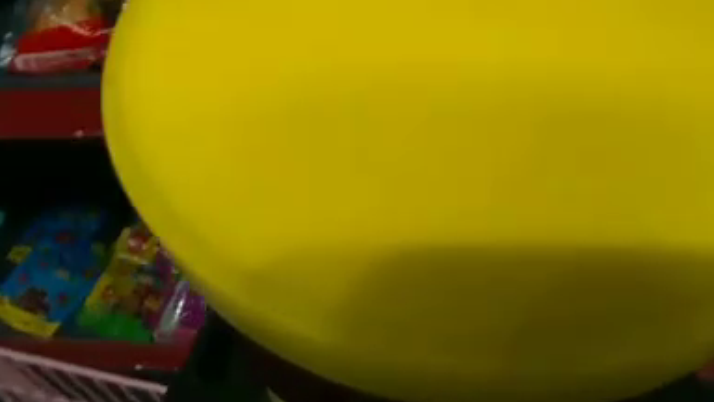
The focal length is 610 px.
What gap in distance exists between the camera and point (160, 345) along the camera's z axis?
0.824m

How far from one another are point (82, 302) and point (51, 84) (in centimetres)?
46.0

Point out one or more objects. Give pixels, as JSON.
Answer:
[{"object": "yellow lid", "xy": [471, 140]}]

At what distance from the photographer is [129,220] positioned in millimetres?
965

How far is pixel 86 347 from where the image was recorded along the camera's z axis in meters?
0.847

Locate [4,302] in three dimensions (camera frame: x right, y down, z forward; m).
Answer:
(-0.523, 0.151, 0.899)

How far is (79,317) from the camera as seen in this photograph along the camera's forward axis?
0.879 metres

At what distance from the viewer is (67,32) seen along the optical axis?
542mm

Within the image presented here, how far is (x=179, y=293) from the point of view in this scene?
84.9 cm

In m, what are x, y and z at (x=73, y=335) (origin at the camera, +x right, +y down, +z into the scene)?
(-0.403, 0.193, 0.860)

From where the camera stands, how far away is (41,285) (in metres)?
0.913

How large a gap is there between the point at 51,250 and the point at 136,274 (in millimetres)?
162

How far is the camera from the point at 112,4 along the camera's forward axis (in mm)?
523
